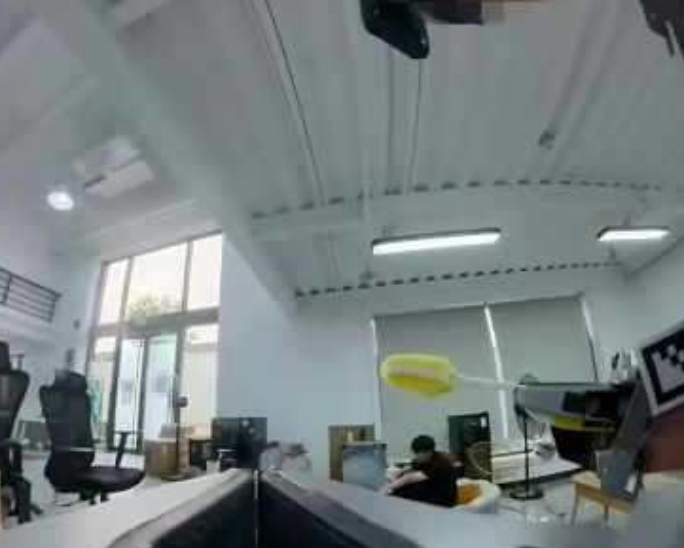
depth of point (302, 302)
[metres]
4.318

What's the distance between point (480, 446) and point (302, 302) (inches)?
119.1

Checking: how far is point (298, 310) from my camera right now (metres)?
4.271

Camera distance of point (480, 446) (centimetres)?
294.1

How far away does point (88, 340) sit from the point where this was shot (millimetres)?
4308

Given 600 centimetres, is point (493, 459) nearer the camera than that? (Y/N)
Y

